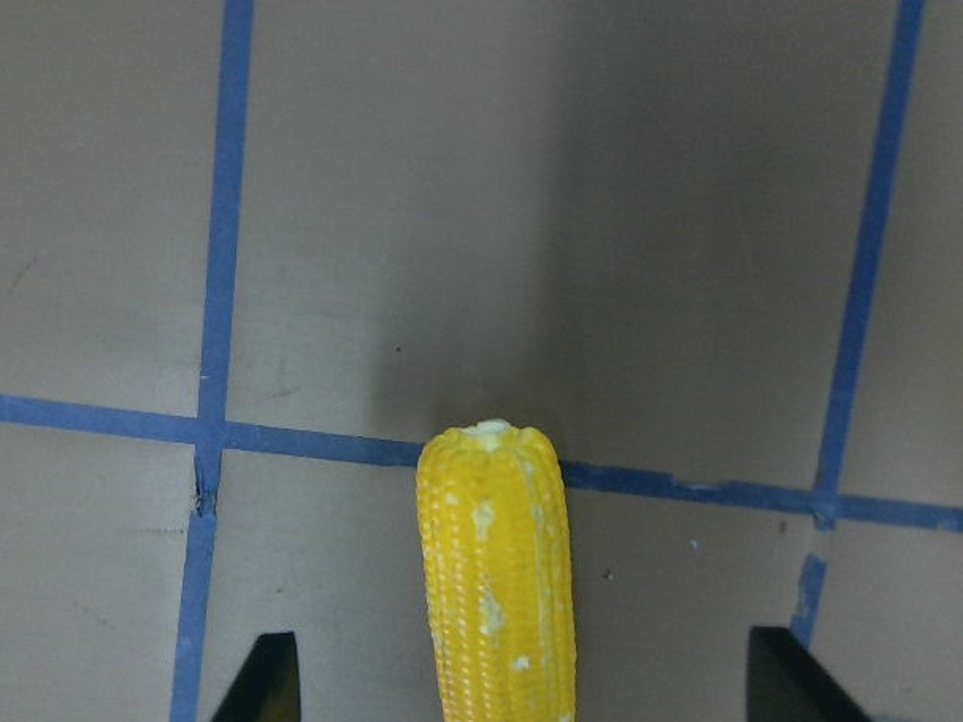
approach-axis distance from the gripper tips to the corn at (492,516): 7.3 centimeters
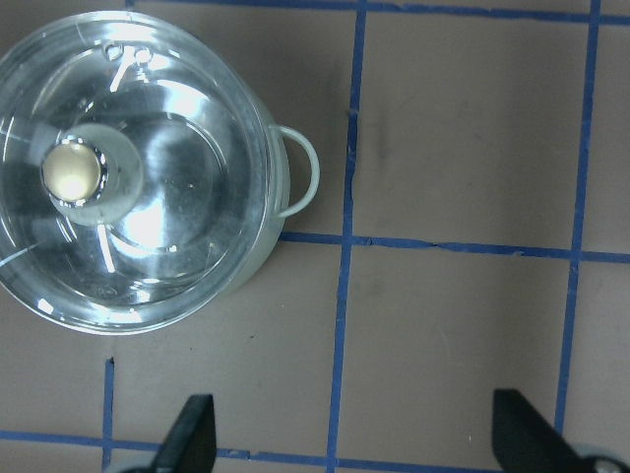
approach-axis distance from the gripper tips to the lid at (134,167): 16.4 centimeters
